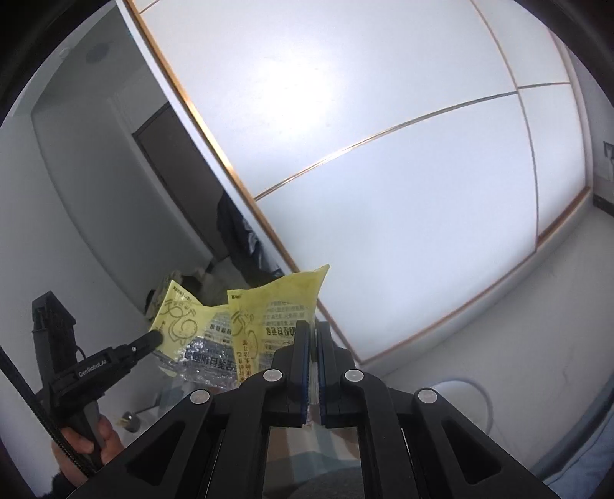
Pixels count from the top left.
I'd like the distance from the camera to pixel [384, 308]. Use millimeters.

579mm

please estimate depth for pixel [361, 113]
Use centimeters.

35.7cm

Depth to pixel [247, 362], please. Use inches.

5.4in

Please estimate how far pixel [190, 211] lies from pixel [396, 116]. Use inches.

106.1in

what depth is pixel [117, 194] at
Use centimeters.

153.1cm

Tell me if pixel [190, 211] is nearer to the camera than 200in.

yes

